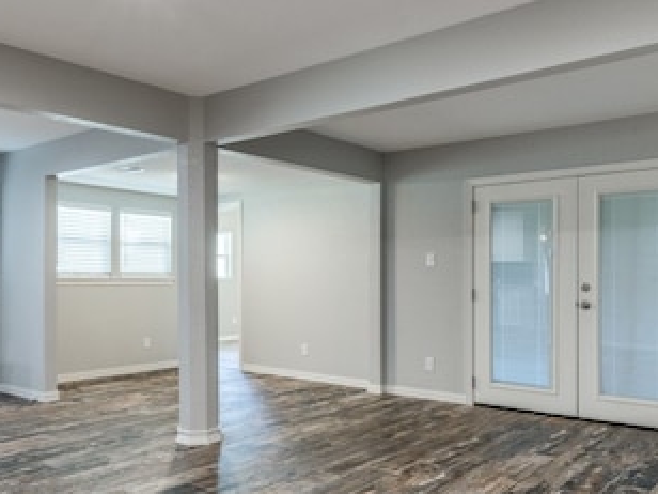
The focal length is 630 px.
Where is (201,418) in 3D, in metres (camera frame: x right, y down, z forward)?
(-0.90, 1.20, 4.32)

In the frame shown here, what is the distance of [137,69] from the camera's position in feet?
12.5

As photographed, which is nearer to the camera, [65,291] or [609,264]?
[609,264]

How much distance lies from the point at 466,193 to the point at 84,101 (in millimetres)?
3474

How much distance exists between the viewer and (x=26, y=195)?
6096 millimetres

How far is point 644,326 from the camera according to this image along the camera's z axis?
16.4 ft

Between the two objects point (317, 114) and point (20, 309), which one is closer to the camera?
point (317, 114)

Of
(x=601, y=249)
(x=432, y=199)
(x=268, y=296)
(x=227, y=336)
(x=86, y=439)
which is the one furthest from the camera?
(x=227, y=336)

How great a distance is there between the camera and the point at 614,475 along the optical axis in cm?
374

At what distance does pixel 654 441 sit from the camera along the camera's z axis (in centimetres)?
454

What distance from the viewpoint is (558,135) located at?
17.8 ft

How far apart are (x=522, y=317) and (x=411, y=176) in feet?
5.68

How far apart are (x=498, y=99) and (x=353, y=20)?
1.69m

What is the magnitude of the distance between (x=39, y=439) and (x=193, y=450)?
3.93 feet

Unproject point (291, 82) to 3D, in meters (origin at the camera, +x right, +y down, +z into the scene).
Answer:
(-0.24, -0.99, 3.90)

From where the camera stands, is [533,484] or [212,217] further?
[212,217]

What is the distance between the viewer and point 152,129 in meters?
4.13

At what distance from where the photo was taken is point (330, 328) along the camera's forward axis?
709 centimetres

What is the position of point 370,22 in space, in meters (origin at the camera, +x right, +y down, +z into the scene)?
(0.19, -1.09, 3.18)

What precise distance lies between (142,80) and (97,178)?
124 inches

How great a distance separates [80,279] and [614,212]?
18.1 feet

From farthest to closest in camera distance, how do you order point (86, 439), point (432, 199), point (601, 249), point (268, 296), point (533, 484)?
point (268, 296)
point (432, 199)
point (601, 249)
point (86, 439)
point (533, 484)

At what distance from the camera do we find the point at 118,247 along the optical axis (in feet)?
25.0
